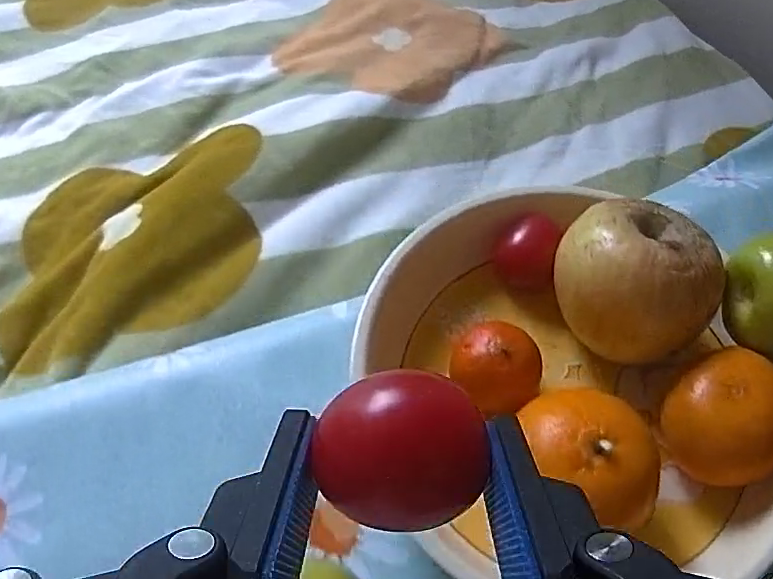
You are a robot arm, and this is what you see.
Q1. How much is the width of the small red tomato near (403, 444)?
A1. Around 3.2 cm.

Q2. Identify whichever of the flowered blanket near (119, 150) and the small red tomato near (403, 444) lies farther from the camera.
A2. The flowered blanket.

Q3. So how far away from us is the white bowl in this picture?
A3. Around 27.2 cm.

